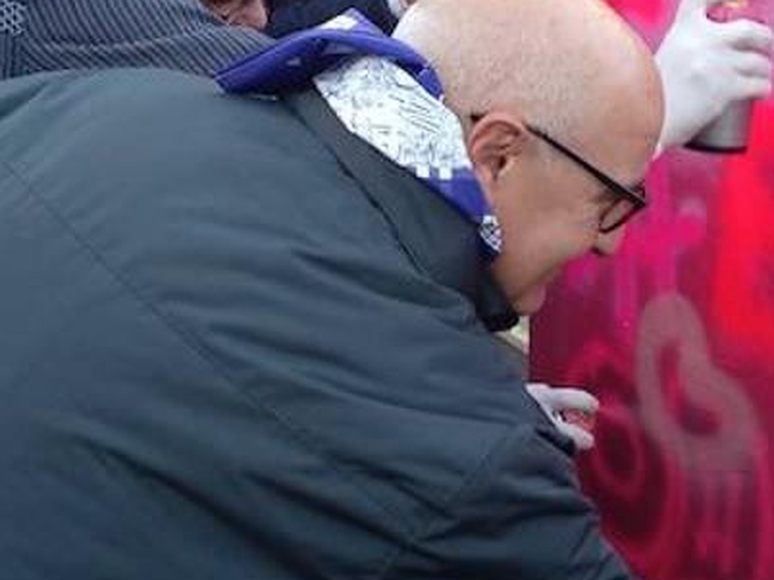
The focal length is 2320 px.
closer to camera (the dark green winter jacket at (133, 579) vs the spray paint can at (730, 114)) = dark green winter jacket
the black eyeglasses at (599, 178) distance to camera (metres) = 1.7
straight-line distance the black eyeglasses at (599, 178) to the dark green winter jacket at (133, 579) (metres) = 0.5
